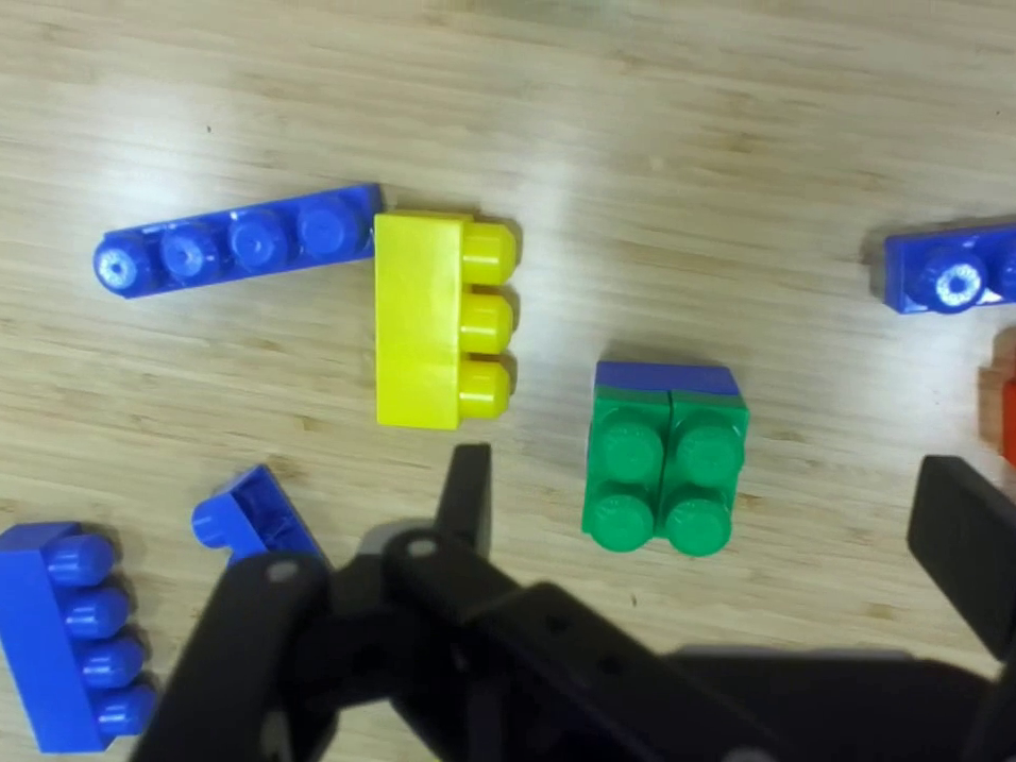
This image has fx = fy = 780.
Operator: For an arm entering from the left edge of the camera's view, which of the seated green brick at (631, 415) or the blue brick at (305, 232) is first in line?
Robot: the blue brick
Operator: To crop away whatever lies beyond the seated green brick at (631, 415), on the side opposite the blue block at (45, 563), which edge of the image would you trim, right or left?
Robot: right
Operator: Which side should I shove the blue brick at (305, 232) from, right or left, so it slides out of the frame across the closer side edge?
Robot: right
